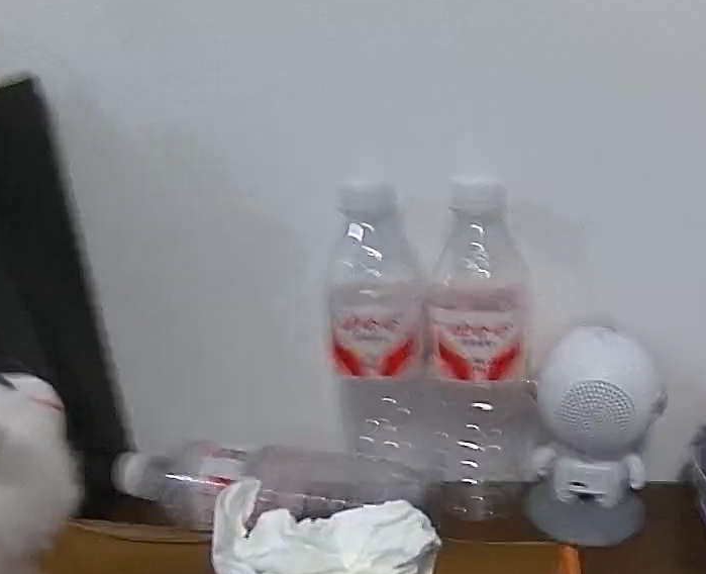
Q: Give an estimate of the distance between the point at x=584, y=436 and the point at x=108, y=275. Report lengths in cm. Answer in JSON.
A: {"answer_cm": 35.0}
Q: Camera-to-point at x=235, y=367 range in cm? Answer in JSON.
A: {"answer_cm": 54.7}
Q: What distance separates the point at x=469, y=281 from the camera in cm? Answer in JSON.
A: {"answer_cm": 45.1}
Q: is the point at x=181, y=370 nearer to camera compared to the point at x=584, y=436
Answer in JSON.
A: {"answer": false}
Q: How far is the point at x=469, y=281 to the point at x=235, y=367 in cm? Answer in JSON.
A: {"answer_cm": 19.3}
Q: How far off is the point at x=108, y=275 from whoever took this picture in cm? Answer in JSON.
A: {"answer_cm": 53.6}
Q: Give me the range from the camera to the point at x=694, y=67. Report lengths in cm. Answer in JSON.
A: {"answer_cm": 43.0}
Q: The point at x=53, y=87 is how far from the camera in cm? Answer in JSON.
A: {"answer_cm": 49.3}
